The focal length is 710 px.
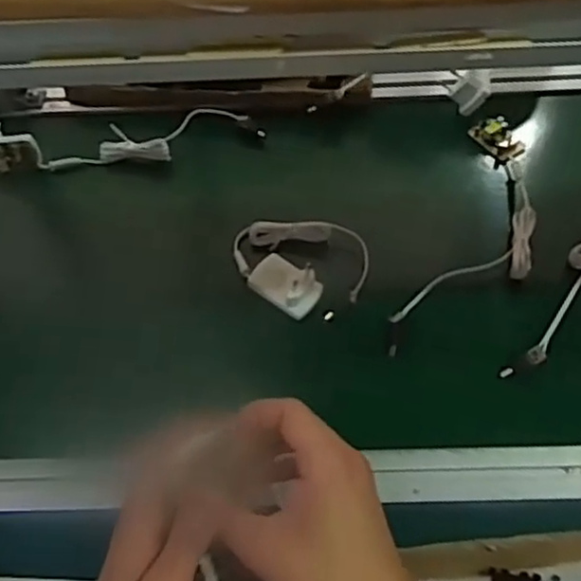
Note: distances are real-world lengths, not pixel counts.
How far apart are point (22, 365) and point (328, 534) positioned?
76.3cm

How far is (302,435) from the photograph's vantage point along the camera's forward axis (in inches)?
15.93

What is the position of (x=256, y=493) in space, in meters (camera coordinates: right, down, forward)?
(-0.019, 0.111, 0.391)

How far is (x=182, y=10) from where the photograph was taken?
0.233 m

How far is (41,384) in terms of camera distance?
1.043 m

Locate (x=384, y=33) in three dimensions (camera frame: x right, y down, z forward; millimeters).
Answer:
(35, -96, 260)

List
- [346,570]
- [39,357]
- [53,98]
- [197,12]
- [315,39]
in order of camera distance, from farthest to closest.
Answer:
[39,357]
[53,98]
[346,570]
[315,39]
[197,12]

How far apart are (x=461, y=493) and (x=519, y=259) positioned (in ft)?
0.706

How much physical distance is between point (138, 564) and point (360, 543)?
0.119m

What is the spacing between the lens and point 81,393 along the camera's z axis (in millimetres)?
1069

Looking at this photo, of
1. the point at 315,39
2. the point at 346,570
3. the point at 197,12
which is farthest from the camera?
the point at 346,570

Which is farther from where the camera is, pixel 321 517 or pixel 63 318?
pixel 63 318

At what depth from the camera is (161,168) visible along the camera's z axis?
756mm

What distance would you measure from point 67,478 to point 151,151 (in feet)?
1.091

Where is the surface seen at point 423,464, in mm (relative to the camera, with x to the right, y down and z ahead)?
(101, 133, 540)

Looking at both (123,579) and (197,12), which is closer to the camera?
(197,12)

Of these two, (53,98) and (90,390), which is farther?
(90,390)

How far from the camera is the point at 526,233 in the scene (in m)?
0.638

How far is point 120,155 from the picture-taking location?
73.9 centimetres

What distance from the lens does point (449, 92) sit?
28.95 inches

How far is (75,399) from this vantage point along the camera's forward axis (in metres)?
1.069

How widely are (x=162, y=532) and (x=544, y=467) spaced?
0.299m

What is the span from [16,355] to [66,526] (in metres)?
0.525
